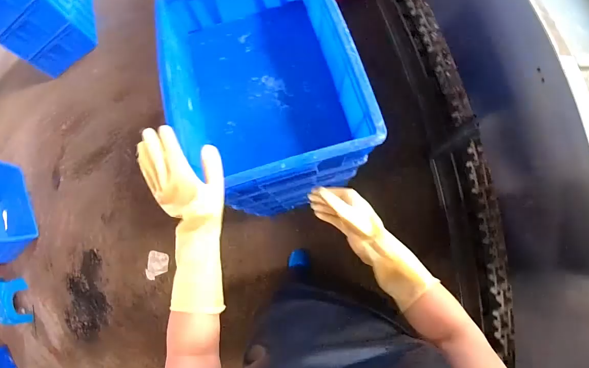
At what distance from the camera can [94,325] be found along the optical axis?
1409 millimetres

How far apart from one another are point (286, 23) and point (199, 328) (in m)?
0.717

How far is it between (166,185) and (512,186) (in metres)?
0.810

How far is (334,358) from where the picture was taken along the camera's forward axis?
0.271 metres

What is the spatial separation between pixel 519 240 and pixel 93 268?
1888mm

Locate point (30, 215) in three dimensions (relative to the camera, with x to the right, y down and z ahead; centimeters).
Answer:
(-174.6, 19.6, 155.7)

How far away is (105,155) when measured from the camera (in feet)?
4.938

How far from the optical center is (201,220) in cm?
45.2

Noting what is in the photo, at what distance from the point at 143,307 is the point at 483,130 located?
1.642 m

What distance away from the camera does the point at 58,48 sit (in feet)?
4.662

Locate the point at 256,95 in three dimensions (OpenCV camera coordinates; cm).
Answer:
(-9.0, -20.8, 72.3)

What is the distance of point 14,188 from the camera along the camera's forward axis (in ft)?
5.206

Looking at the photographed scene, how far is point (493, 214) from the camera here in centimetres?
108.3

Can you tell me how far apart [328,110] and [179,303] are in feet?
1.676

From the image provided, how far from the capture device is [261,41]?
745 mm

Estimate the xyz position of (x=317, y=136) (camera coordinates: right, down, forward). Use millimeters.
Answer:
(51, -107, 709)

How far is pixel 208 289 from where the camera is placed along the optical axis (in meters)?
0.442

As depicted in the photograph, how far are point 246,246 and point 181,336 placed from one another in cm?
107.0
